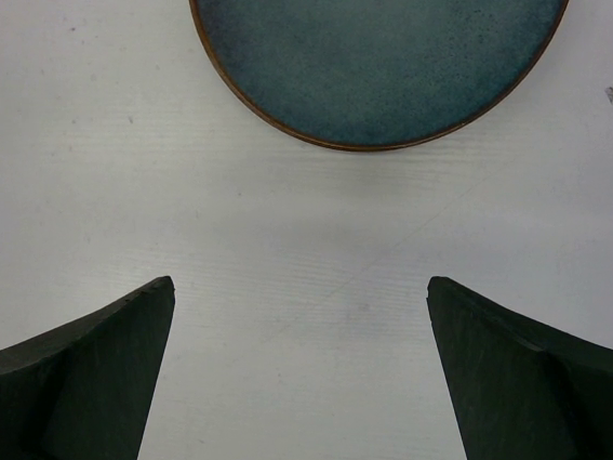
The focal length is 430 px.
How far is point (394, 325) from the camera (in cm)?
29.4
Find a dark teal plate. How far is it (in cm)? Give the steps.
Pixel: (355, 53)
Edges: (209, 54), (540, 54)
Size in the image = 540 - 209 = 331 px
Real size ≈ 18.8 cm
Distance = focal length · real size / size in the image = 430 · 18.8 / 331 = 24.4 cm
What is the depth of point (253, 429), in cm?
31.8
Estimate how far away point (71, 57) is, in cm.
29.6
